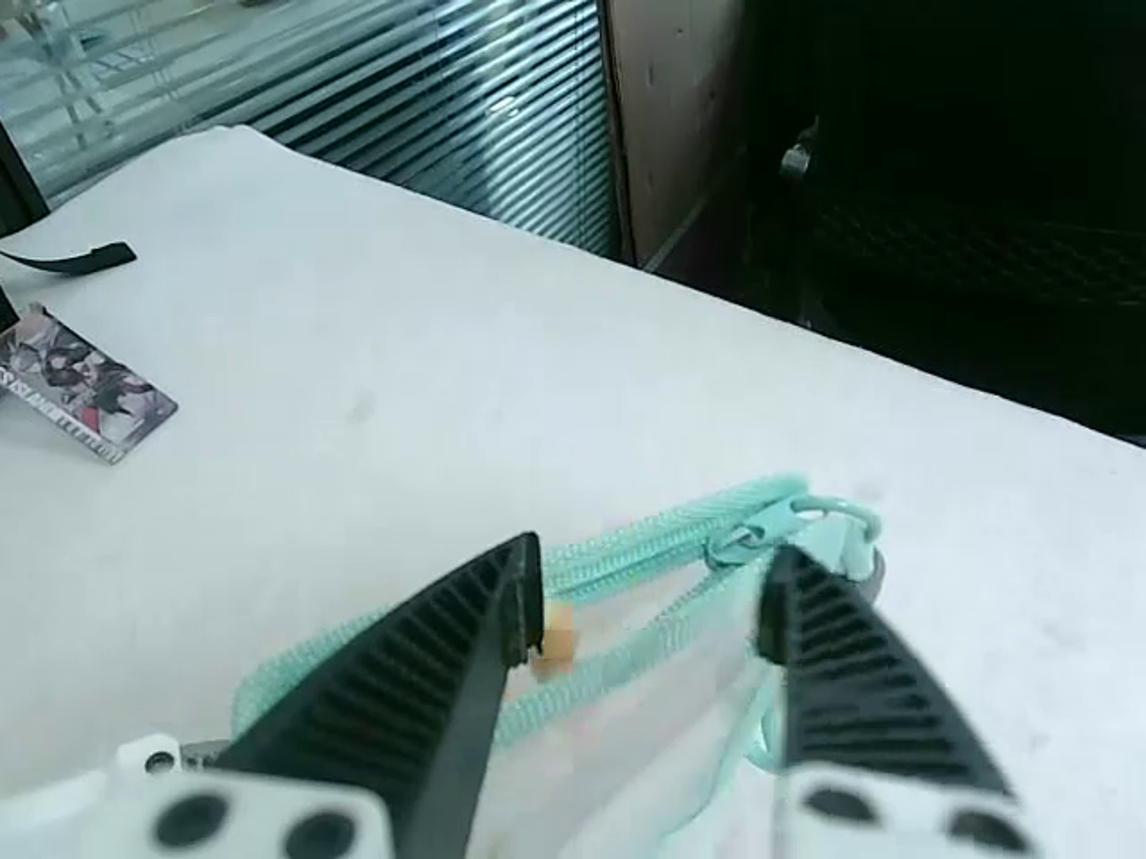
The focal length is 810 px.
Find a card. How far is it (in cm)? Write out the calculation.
Position in the image: (81, 399)
Edge pixels: (54, 421), (103, 352)
Apparent size = sqrt((103 - 54)**2 + (421 - 352)**2) = 85 px
True size ~ 4.9 cm
Distance from the camera = focal length * true size / apparent size = 810 * 4.9 / 85 = 46.7 cm
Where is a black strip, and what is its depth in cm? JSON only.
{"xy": [104, 258], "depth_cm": 58.4}
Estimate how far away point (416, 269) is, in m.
0.595
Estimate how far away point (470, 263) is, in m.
0.599
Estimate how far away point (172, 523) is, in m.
0.432
